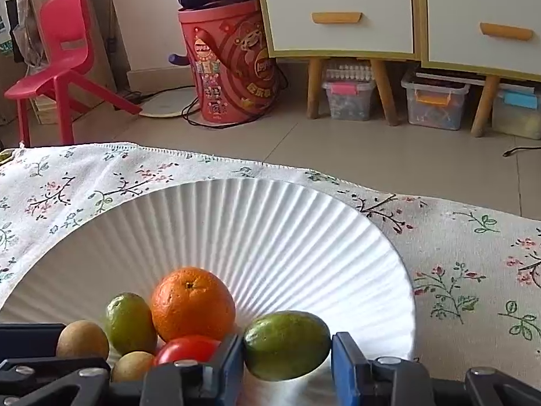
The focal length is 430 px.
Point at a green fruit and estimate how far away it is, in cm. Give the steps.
Pixel: (287, 342)
Edge pixels: (285, 311), (290, 379)
Size in the image = sqrt((290 - 285)^2 + (379 - 311)^2) = 68 px
Physical size: about 2.3 cm
Depth = focal length * physical size / size in the image = 430 * 2.3 / 68 = 14.5 cm
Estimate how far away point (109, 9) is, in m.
1.46
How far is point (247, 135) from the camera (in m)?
1.17
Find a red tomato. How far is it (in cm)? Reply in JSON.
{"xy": [187, 348], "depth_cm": 17.4}
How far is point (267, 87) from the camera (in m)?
1.21
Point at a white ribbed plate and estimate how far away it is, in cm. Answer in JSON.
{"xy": [284, 245], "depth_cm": 23.7}
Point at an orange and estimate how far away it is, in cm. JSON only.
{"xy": [190, 301], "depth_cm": 19.6}
